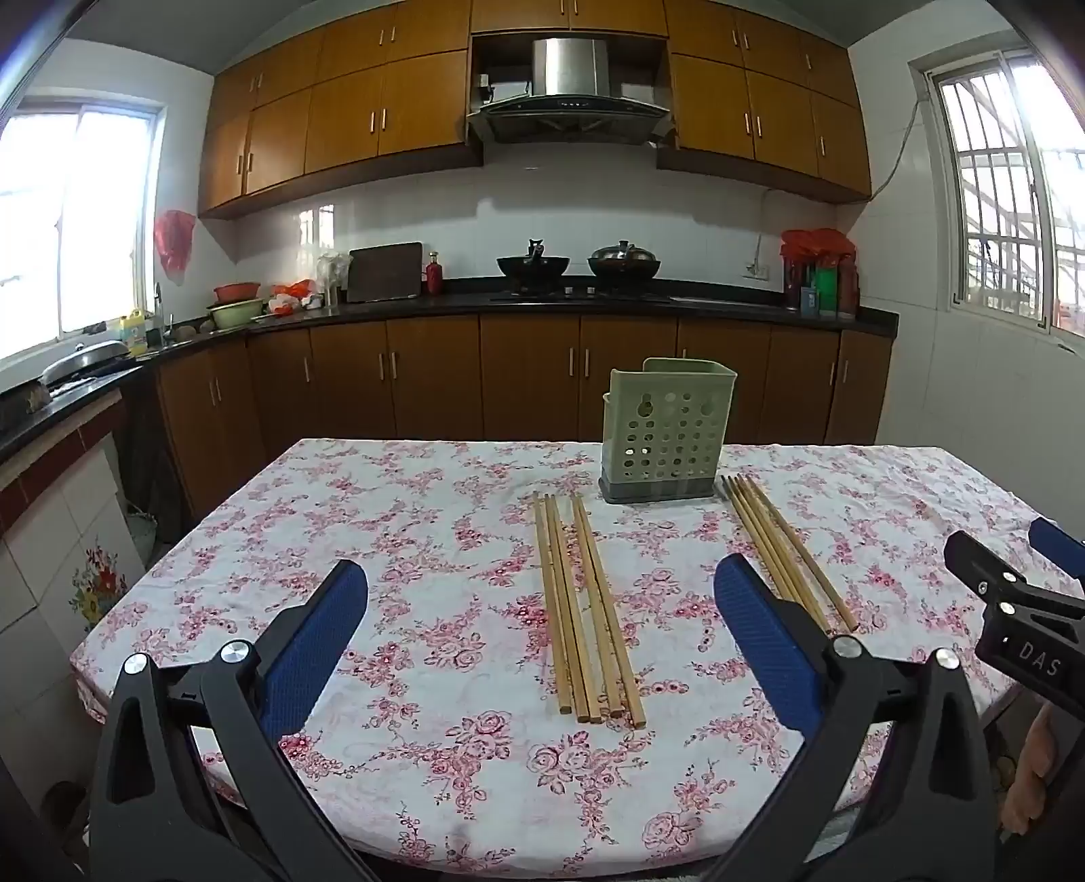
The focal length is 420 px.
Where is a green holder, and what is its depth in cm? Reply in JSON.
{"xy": [666, 431], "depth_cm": 41.4}
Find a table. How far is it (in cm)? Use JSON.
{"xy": [407, 489], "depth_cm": 46.4}
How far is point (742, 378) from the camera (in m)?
1.575
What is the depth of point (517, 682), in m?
0.231
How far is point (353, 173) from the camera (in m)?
1.626
